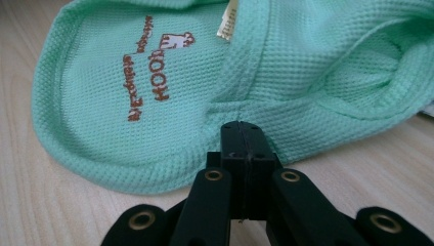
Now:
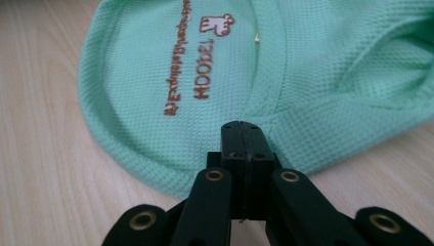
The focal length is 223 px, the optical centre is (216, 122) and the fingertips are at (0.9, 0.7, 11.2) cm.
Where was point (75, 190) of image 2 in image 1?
[36, 208]
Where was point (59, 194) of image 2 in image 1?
[19, 214]
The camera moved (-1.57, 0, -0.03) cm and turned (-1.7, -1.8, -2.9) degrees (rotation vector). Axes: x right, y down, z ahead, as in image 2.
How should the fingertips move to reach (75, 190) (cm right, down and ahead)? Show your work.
Same point in image 1: (36, 208)
Lens distortion: small
Corrected for the turn = (36, 208) rotated by (1.7, 1.8, 2.9) degrees = (45, 190)
Parallax in x = 45 − 75 = -30 px
Pixels from centre = 45 − 216 = -171 px
Depth = (focal length × move right − pixels from centre × move ahead) / parallax = (223 × (-1.57) − (-171) × (-0.03)) / (-30) = (-350.11 − 5.13) / (-30) = -355.24 / (-30) = 11.8 cm
Right of the camera = (x − centre x) × depth / focal length = (75 − 216) × 11.8 / 223 = -7.5 cm
Down from the camera = (y − centre y) × depth / focal length = (190 − 122) × 11.8 / 223 = 3.6 cm
Offset = (right, down, depth) − fingertips = (-7.5, 3.6, 11.8) − (0.9, 0.7, 11.2) = (-8.4, 2.9, 0.6) cm
Between the fingers? no
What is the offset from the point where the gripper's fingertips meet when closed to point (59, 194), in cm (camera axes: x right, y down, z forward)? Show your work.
Same point in image 1: (19, 214)
Lens distortion: small
Corrected for the turn = (19, 214) rotated by (1.7, 1.8, 2.9) degrees = (29, 195)
Parallax in x = 29 − 59 = -30 px
Pixels from centre = 29 − 216 = -187 px
Depth = (focal length × move right − pixels from centre × move ahead) / parallax = (223 × (-1.57) − (-187) × (-0.03)) / (-30) = (-350.11 − 5.61) / (-30) = -355.72 / (-30) = 11.9 cm
Right of the camera = (x − centre x) × depth / focal length = (59 − 216) × 11.9 / 223 = -8.4 cm
Down from the camera = (y − centre y) × depth / focal length = (194 − 122) × 11.9 / 223 = 3.8 cm
Offset = (right, down, depth) − fingertips = (-8.4, 3.8, 11.9) − (0.9, 0.7, 11.2) = (-9.3, 3.1, 0.7) cm
Between the fingers? no
